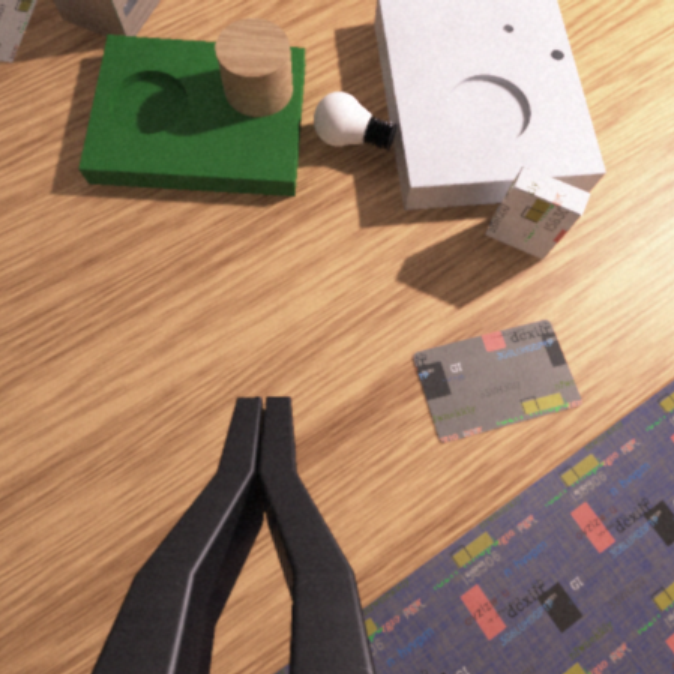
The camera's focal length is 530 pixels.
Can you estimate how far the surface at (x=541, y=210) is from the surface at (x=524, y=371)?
8.9 centimetres.
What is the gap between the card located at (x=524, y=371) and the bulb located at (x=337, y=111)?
12.7 centimetres.
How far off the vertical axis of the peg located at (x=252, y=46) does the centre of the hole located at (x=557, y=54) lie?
19.3 centimetres.
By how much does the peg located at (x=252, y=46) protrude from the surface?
3.2 centimetres.
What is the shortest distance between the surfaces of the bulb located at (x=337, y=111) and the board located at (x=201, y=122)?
0.9 centimetres.
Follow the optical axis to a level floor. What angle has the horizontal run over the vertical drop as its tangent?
19 deg.
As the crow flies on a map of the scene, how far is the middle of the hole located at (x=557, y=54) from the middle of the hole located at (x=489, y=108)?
6.4 centimetres.
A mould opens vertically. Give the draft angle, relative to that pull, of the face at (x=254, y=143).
90 deg.
